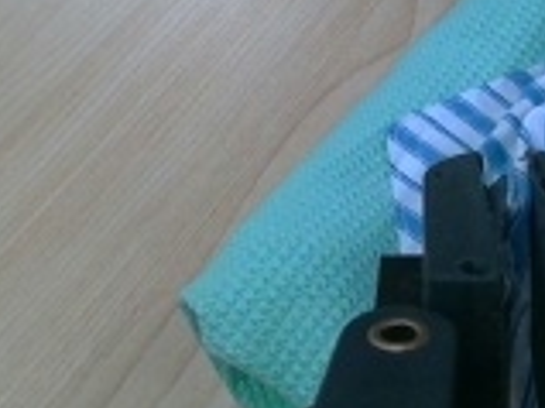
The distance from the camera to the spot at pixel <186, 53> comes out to 23.0 centimetres.
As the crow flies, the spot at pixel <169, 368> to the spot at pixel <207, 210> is 4.1 centimetres.
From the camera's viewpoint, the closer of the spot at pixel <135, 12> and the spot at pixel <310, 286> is the spot at pixel <310, 286>.
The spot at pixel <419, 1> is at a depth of 21.2 centimetres.
